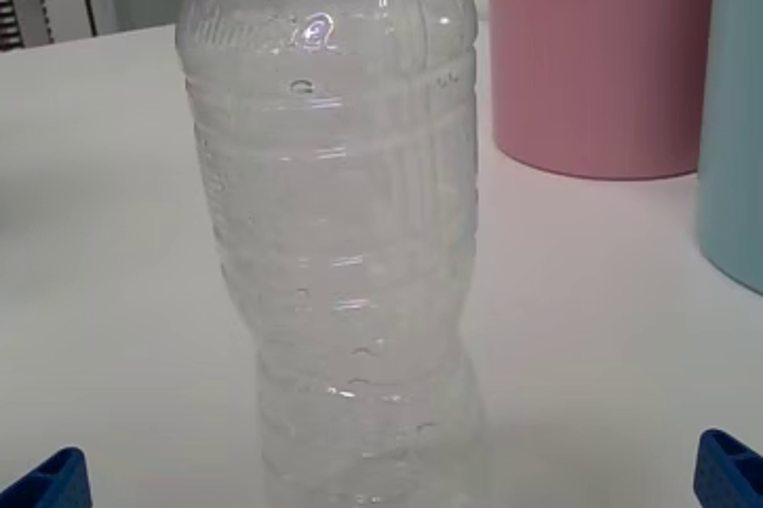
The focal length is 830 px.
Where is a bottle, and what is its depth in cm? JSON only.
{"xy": [327, 62], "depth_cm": 15.2}
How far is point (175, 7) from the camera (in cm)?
208.7
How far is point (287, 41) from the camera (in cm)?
15.2
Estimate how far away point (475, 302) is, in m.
0.363
